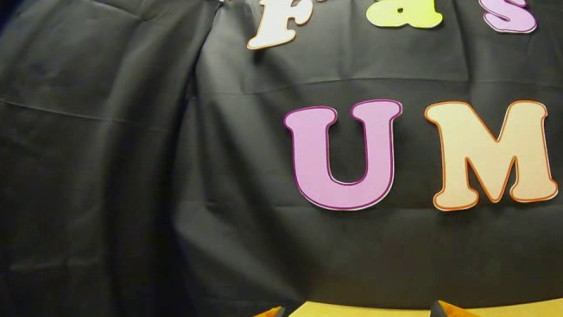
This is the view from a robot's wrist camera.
**Question:** How far off is the surface at (292, 161) from whoever took this picture (inches)?
**Answer:** 30.7 in.

**Question:** How far off is the surface at (366, 184) from whoever took this picture (inches)?
**Answer:** 26.2 in.

**Question:** How far off is the surface at (461, 176) from whoever took this picture (inches)?
**Answer:** 22.1 in.

**Question:** How far off is the surface at (287, 75) from whoever took this picture (inches)?
**Answer:** 33.3 in.

**Question:** How far off is the surface at (439, 242) from whoever took this picture (inches)?
**Answer:** 22.5 in.

**Question:** How far off is the surface at (230, 34) from whoever took this picture (inches)?
**Answer:** 39.9 in.

**Question:** Checking: how far is the surface at (368, 163) from my camera right now (inches)?
**Answer:** 26.3 in.

**Question:** How much is the distance from the surface at (366, 184) to the surface at (287, 75) (inches)?
**Answer:** 18.1 in.

